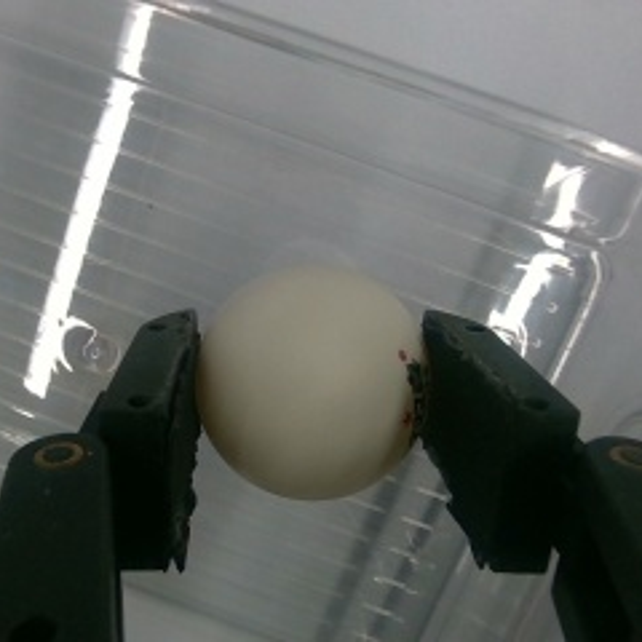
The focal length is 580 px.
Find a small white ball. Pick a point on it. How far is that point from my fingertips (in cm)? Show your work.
Where the fingertips would meet: at (309, 359), depth ~ 11.4 cm
Small white ball: at (308, 383), depth ~ 7.7 cm
Forward = object depth - fingertip depth = 7.7 - 11.4 = -3.7 cm
Right of the fingertips ~ -0.3 cm
Down from the fingertips ~ 0.1 cm
Distance = sqrt(forward**2 + right**2 + down**2) = sqrt((-3.7)**2 + (-0.3)**2 + 0.1**2) = 3.7 cm
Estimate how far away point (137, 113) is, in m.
0.164
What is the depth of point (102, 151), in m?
0.167
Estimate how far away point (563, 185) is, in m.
0.159
